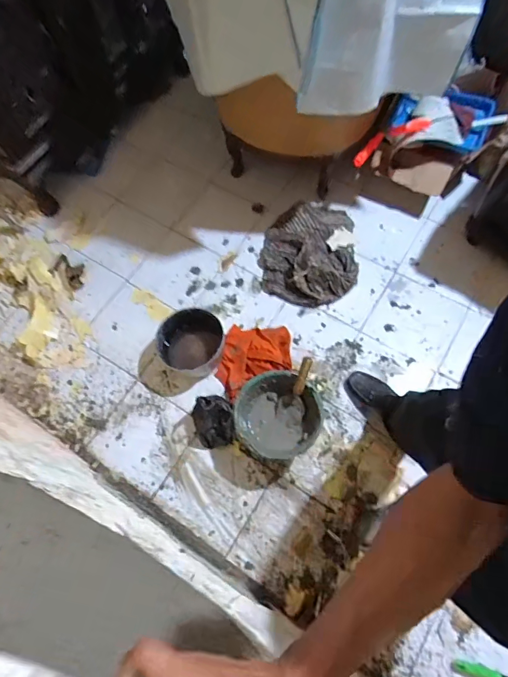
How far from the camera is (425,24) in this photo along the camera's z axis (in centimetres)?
110.1

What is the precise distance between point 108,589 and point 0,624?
0.210 metres

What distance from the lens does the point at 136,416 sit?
1473 millimetres

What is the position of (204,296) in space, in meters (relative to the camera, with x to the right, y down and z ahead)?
(-0.194, -0.166, 1.641)

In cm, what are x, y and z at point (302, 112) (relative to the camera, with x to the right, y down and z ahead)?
(15.6, -72.3, 132.7)

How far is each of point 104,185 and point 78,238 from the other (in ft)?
0.860

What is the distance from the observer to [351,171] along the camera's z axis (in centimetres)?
169.1

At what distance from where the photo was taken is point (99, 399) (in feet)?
4.980

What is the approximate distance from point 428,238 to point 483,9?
789 millimetres

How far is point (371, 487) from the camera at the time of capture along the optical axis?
1.330 m

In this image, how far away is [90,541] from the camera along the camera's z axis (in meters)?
0.694

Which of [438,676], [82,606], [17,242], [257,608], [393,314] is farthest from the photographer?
[17,242]

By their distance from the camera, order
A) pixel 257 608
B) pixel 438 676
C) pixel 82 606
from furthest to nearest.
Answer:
pixel 438 676, pixel 257 608, pixel 82 606

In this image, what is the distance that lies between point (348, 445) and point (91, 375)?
0.962 m

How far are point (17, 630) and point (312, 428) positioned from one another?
3.608 ft

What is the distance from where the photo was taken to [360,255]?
167.5 centimetres

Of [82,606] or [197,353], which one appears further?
[197,353]

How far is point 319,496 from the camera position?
52.83 inches

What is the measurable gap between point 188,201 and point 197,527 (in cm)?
136.0

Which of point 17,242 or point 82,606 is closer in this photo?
point 82,606

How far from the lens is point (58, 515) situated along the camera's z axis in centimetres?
71.1

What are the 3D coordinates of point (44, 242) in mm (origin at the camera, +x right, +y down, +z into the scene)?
(-892, -410, 1764)

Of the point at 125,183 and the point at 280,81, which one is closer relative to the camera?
the point at 280,81
